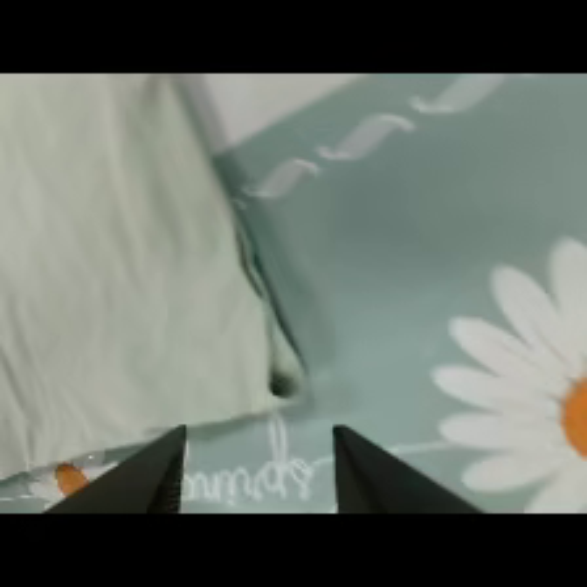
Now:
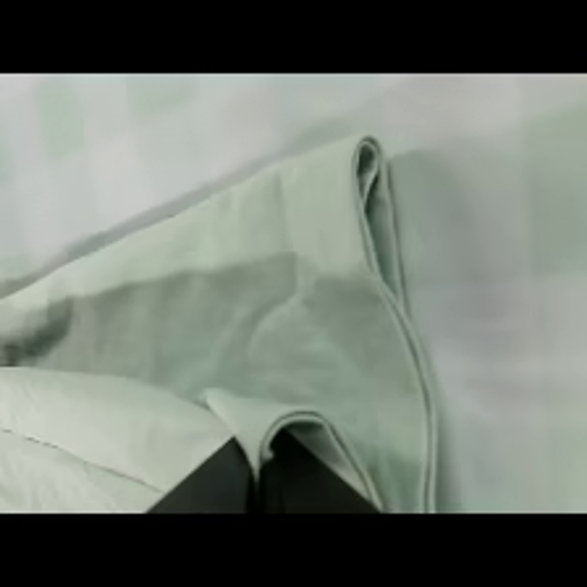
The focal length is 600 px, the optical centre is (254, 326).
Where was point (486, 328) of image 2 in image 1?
out of view
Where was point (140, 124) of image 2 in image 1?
out of view
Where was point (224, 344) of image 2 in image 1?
out of view
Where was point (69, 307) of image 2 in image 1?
out of view
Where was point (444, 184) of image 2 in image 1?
out of view
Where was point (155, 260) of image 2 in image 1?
out of view
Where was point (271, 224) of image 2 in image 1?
out of view
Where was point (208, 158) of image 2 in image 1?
out of view
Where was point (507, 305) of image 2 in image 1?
out of view
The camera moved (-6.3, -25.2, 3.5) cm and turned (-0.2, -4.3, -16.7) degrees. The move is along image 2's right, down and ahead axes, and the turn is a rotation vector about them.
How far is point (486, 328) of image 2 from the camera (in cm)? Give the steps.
Same point in image 1: out of view, so can't triangulate
Depth ≈ 16.8 cm
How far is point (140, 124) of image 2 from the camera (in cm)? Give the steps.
Same point in image 1: out of view, so can't triangulate
Depth ≈ 25.5 cm
